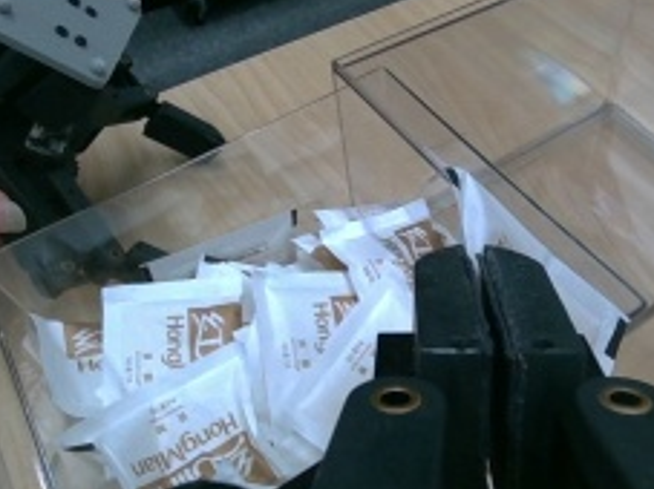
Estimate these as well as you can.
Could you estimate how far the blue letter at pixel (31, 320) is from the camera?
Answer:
Not in this picture
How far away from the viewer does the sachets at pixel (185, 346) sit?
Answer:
232 mm
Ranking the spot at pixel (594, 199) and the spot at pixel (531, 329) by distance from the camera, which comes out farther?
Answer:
The spot at pixel (594, 199)
